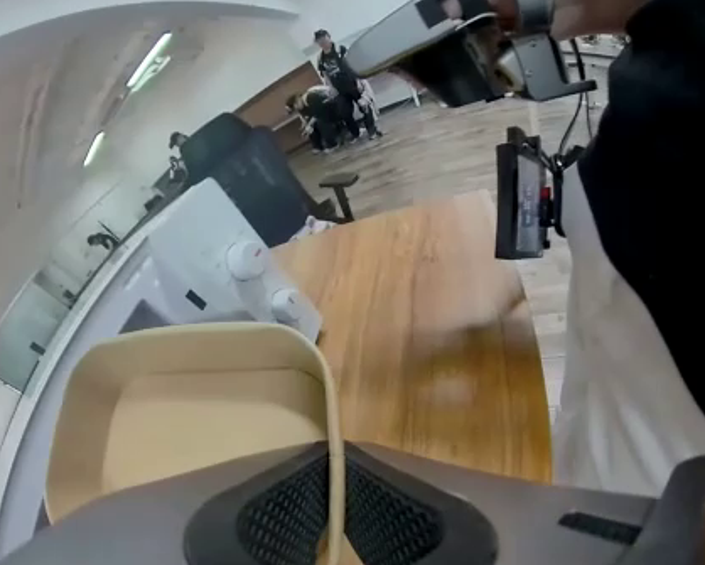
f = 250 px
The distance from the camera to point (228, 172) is 103.9 centimeters.
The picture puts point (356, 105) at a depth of 332.1 centimeters.
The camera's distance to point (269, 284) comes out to 27.6 centimeters.
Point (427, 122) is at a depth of 306.3 centimeters.
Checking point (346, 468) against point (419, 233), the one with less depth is point (346, 468).
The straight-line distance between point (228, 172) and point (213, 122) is 23.4 centimeters.
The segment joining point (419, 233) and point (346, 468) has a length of 40.1 centimeters.
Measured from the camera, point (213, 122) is 93.4 centimeters away.
